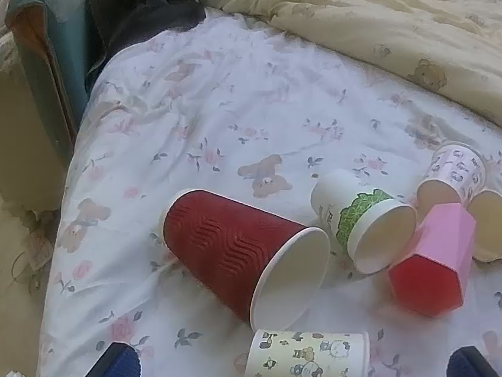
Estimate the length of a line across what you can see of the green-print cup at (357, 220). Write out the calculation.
Physical size ≈ 5.9 cm
Edge pixels: (342, 247), (377, 188)
Apparent size = √((377 − 342)² + (247 − 188)²) = 69 px
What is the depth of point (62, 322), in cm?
24.6
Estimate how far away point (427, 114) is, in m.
0.495
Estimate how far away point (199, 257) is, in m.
0.264
